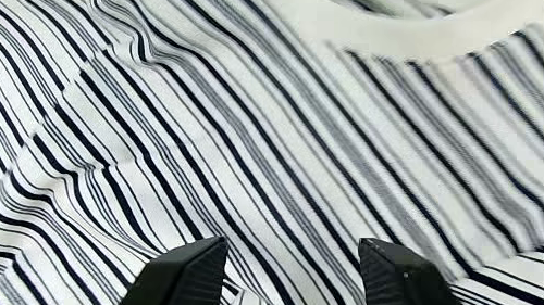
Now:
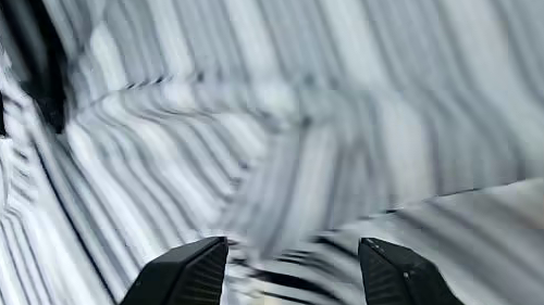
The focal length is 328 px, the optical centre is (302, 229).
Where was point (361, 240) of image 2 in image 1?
on the gripper
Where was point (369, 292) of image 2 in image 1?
on the gripper
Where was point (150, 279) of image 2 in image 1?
on the gripper
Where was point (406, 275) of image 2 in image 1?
on the gripper
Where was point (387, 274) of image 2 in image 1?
on the gripper
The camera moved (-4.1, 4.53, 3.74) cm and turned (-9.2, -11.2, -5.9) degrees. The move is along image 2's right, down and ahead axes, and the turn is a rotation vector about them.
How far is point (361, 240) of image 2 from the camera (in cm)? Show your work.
In image 1: it moves with the camera, so can't triangulate
Depth by eye ≈ 9.5 cm
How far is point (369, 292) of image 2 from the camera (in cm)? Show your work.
In image 1: it moves with the camera, so can't triangulate
Depth by eye ≈ 9.0 cm
